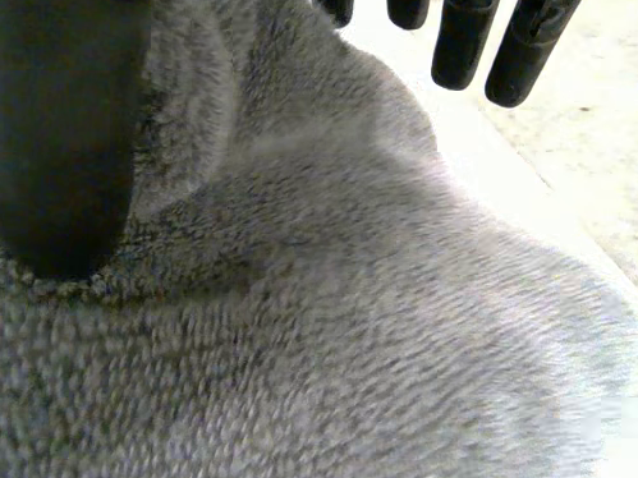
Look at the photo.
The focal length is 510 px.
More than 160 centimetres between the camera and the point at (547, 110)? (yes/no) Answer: No
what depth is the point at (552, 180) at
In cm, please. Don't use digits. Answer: Sixty-six centimetres
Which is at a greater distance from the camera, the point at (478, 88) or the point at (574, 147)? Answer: The point at (478, 88)
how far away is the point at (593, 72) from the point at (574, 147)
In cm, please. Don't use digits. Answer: Ten centimetres
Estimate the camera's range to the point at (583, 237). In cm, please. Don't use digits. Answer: Sixty centimetres
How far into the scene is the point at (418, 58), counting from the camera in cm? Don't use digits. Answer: Seventy-six centimetres
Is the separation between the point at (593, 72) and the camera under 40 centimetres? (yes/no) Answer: No
